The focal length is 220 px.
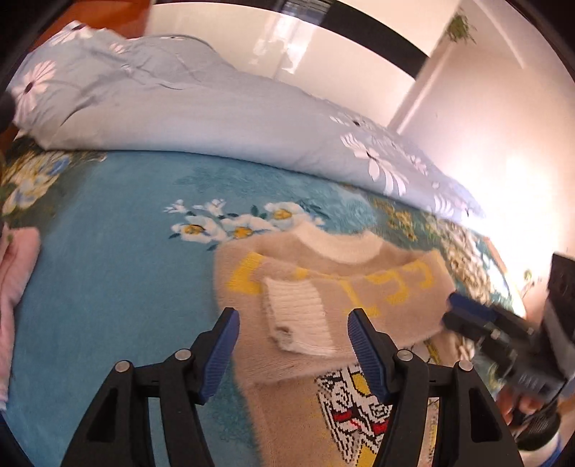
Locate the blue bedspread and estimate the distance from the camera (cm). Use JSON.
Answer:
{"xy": [108, 287], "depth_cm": 14.0}

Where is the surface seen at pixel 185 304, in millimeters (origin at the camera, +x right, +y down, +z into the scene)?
(-88, 43, 167)

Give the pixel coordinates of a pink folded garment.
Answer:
[14, 280]

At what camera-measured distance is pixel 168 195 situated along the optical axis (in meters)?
0.219

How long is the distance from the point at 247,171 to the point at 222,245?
0.136m

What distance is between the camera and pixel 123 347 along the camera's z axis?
12.3cm

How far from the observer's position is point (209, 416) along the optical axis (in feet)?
0.400

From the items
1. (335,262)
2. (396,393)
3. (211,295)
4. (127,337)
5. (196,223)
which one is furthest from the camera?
(335,262)

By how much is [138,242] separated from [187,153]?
0.163 meters

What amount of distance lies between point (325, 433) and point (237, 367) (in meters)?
0.097

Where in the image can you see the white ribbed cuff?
[298, 316]

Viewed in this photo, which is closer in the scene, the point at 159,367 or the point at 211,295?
the point at 159,367

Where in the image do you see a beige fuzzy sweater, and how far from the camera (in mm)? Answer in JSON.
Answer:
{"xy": [359, 287], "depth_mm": 223}

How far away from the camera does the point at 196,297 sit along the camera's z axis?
0.174 meters

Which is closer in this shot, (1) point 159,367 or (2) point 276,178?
(1) point 159,367

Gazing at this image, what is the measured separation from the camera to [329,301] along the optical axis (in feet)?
0.659

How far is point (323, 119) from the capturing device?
38.8 centimetres

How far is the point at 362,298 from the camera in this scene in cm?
21.7

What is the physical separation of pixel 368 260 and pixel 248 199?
0.165 metres

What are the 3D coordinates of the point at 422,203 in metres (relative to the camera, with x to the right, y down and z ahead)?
(0.317, -0.118, 0.456)

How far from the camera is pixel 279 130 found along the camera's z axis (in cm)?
31.4
